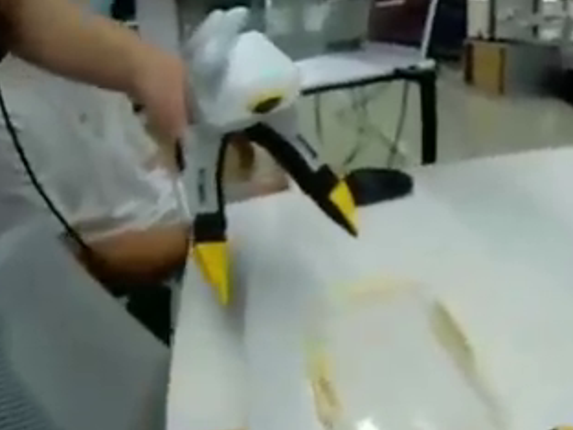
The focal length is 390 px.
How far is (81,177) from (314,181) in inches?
20.36

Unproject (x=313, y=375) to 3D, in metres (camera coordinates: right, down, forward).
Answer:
(0.015, 0.116, 0.265)

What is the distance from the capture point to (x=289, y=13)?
4.67 meters

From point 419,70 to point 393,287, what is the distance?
0.39 m

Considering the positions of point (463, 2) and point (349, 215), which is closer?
point (349, 215)

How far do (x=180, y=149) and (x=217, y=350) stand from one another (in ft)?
0.53

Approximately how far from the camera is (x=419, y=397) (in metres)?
0.23

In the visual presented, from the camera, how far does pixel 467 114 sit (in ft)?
11.31

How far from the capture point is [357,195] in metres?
0.48

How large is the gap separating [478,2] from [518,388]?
5.23 metres

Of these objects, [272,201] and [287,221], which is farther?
[272,201]

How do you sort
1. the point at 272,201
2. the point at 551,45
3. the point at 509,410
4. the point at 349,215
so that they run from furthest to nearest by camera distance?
1. the point at 551,45
2. the point at 272,201
3. the point at 349,215
4. the point at 509,410

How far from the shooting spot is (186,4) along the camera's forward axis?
15.447ft

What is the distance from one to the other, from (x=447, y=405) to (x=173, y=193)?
0.73 meters

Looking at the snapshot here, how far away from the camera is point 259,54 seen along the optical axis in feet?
0.82

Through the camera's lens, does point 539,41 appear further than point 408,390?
Yes

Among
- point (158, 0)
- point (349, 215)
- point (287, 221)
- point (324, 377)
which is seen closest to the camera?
point (324, 377)

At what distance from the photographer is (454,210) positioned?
1.429ft

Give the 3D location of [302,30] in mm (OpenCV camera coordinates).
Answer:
(73, -2404, 4711)

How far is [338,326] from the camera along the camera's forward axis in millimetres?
305

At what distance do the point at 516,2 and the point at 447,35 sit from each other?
105.3 cm

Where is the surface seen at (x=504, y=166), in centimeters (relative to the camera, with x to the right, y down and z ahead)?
(33.3, -8.3, 53.5)

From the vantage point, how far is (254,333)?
0.32 meters
